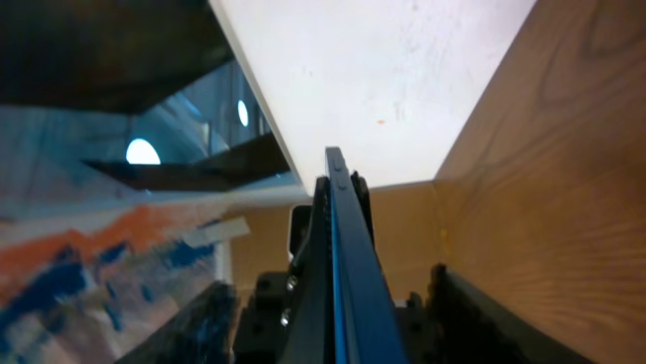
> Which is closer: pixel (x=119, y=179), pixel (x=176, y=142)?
Pixel (x=176, y=142).
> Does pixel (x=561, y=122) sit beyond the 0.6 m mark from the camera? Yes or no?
No.
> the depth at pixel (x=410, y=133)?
0.657 m.
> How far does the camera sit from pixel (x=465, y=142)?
0.645 m.
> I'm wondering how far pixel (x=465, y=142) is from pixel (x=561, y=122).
0.286 m.
